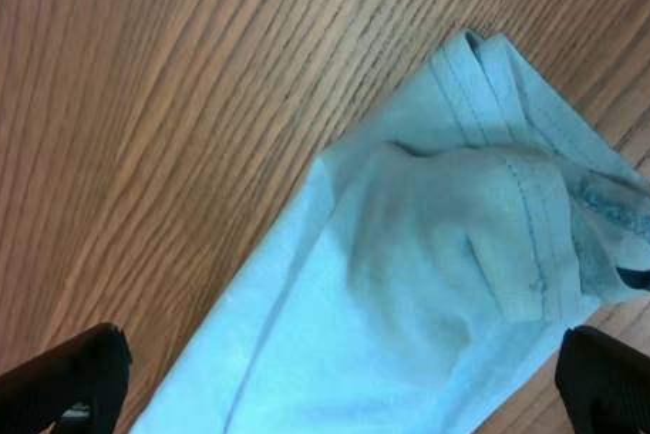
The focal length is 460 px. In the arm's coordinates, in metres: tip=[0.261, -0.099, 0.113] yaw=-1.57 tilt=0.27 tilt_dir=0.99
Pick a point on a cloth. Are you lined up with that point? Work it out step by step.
Cloth: at (471, 224)
Going straight down, the gripper lands at: (393, 216)
Error right in the image ~ 0.028 m
Error up in the image ~ 0.002 m
Image right, in the arm's axes = (cos(yaw), sin(yaw)) = (cos(-1.57), sin(-1.57)) = (0.001, -1.000)
Image up, in the arm's axes = (-sin(yaw), cos(yaw)) = (1.000, 0.001)
Move = error right * image right + error up * image up = 0.028 * (0.001, -1.000) + 0.002 * (1.000, 0.001) = (0.002, -0.028) m
Goal = tip + move = (0.261, -0.099) + (0.002, -0.028) = (0.263, -0.127) m
Distance to move = sqrt(0.002**2 + (-0.028)**2) = 0.028 m
Lined up (within 0.02 m)? 0.028 >= 0.02, so no
